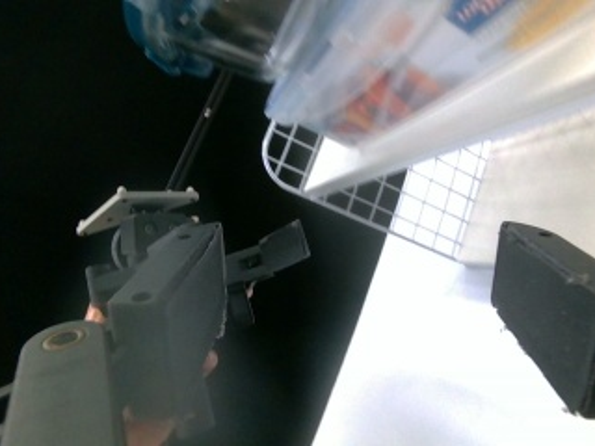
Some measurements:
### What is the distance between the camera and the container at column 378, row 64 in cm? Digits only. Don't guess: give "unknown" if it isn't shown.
16.5

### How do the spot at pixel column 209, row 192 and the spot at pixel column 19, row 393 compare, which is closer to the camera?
spot at pixel column 19, row 393

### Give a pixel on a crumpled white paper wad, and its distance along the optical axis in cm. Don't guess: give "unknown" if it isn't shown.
unknown

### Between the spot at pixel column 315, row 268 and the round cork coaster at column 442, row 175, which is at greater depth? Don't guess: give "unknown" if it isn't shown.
unknown

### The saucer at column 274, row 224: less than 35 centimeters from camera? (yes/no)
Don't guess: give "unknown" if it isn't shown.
unknown

